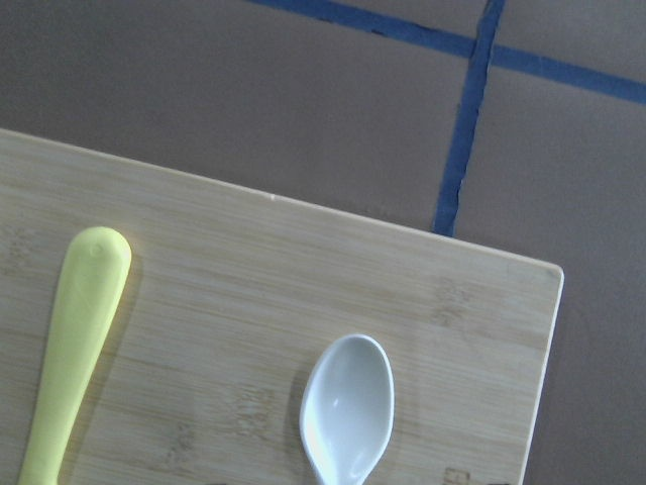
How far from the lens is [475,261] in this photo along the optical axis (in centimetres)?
18.4

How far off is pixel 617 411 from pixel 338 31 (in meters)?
0.20

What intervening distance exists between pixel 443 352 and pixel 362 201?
69mm

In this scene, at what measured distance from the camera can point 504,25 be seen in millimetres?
208

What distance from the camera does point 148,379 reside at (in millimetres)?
173

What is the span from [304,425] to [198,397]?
0.133 ft

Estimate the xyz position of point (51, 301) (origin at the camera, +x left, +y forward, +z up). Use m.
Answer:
(0.101, 0.174, -0.021)

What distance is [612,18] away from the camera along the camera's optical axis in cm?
21.1

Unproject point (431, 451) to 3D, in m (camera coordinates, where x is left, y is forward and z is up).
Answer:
(-0.041, 0.177, -0.078)

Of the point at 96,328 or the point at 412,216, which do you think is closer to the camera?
the point at 96,328

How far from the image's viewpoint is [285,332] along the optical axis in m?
0.18

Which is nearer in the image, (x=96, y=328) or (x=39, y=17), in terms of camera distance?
(x=96, y=328)

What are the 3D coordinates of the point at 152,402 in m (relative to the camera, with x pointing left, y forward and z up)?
(0.063, 0.173, -0.058)

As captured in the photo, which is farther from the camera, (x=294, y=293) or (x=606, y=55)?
(x=606, y=55)

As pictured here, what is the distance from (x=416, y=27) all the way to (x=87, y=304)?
0.17 m

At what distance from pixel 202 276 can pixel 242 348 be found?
31mm

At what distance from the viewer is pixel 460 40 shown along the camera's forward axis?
0.678 ft

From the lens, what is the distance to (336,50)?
203mm

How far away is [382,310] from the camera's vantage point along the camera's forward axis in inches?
7.09

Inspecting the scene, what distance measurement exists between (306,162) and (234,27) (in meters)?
0.07

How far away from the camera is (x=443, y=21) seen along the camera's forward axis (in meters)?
0.21
